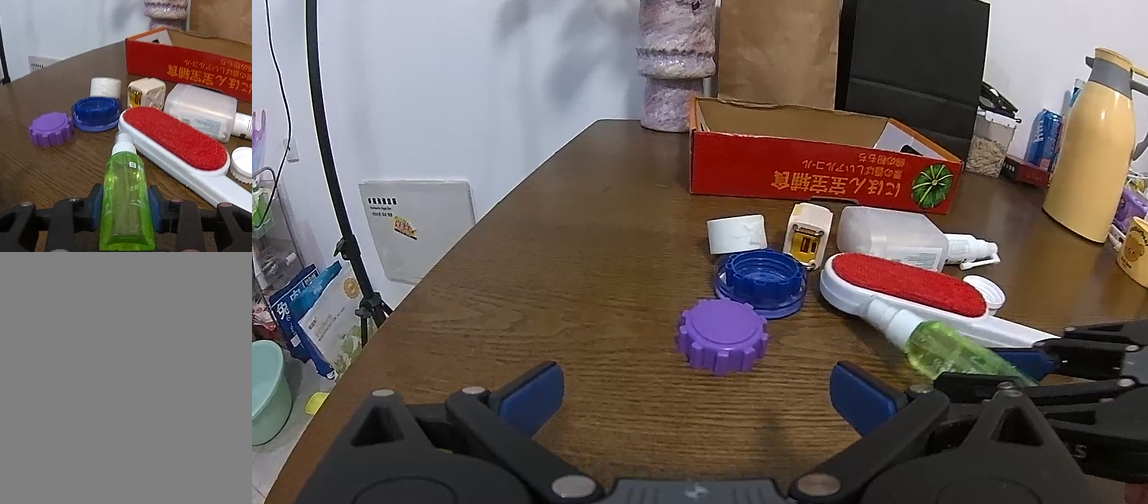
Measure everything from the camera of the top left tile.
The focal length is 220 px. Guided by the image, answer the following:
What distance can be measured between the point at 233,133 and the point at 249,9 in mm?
447

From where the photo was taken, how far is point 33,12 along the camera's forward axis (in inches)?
41.55

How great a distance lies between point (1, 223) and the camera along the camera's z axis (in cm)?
6.9

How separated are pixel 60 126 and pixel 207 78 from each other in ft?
0.842

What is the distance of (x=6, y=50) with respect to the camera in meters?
1.374

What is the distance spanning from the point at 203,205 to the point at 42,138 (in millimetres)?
182

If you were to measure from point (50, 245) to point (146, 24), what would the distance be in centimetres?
81.2

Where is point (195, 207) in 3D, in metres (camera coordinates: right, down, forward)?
(0.029, 0.034, 0.087)

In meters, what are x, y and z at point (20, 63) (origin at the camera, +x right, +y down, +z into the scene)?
(-0.699, -0.423, 1.334)

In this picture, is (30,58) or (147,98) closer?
(147,98)

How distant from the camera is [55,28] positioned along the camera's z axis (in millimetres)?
1018

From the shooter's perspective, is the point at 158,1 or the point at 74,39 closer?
the point at 158,1

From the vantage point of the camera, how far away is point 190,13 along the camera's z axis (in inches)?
23.81

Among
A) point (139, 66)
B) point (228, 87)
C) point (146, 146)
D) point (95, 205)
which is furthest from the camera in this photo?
point (139, 66)

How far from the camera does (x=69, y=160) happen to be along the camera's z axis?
0.225 metres

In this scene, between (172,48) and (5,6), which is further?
(5,6)

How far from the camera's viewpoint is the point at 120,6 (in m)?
0.776

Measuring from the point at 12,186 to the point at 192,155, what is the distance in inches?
6.75

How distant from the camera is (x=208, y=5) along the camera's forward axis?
21.66 inches

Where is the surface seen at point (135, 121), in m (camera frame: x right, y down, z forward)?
(0.010, -0.005, 0.232)

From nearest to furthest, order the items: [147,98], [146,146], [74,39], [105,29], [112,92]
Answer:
1. [146,146]
2. [147,98]
3. [112,92]
4. [105,29]
5. [74,39]

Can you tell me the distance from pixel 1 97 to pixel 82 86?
154mm

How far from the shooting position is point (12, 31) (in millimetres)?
1243
